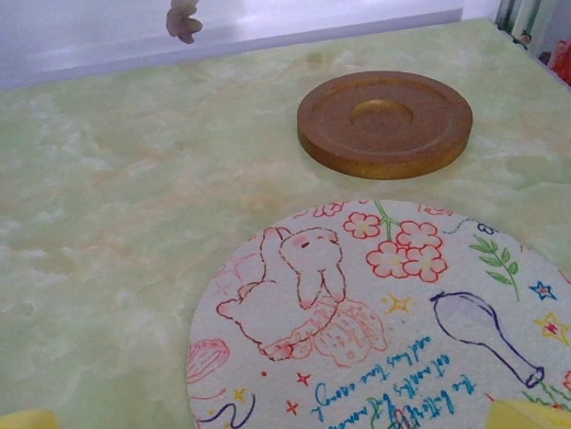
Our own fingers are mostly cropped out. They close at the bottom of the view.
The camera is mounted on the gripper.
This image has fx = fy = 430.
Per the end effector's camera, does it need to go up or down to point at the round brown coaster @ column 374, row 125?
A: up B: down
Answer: A: up
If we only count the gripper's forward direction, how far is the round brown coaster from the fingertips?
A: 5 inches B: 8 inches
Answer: B: 8 inches
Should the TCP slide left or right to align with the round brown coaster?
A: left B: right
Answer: B: right
